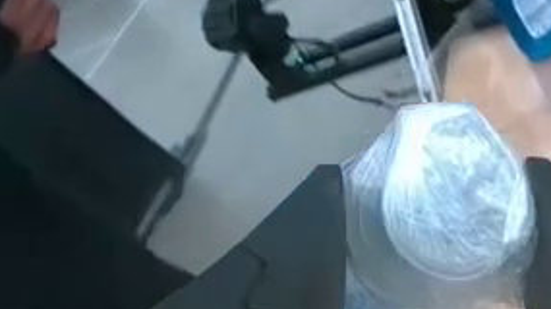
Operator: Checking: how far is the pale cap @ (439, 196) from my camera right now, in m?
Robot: 0.09 m.
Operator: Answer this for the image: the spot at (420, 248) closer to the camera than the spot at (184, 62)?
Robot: Yes.
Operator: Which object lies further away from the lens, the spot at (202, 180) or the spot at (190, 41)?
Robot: The spot at (190, 41).
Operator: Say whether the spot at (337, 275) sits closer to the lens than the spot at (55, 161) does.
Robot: Yes.
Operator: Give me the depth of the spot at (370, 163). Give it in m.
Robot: 0.09 m.
